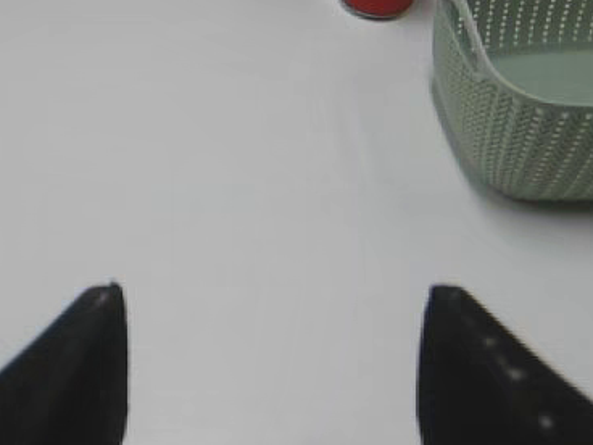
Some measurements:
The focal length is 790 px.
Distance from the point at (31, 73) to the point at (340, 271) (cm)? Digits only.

23.3

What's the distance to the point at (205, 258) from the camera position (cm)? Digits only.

40.5

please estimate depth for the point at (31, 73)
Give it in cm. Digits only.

48.0

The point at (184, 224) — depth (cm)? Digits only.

41.7

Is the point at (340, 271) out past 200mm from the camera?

yes

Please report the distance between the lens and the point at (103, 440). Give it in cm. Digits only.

10.8

